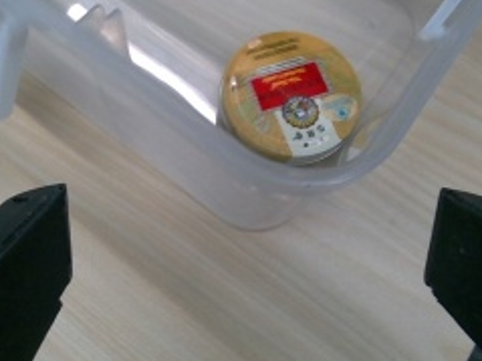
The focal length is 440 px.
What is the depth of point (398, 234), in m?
0.226
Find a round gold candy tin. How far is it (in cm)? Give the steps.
Location: (289, 101)
Endpoints: (228, 65), (351, 126)
Apparent size = √((351 - 228)² + (126 - 65)²) = 137 px
Physical size ≈ 6.6 cm
Distance = focal length · physical size / apparent size = 440 · 6.6 / 137 = 21.2 cm
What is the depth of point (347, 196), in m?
0.230
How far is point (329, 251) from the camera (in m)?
0.221
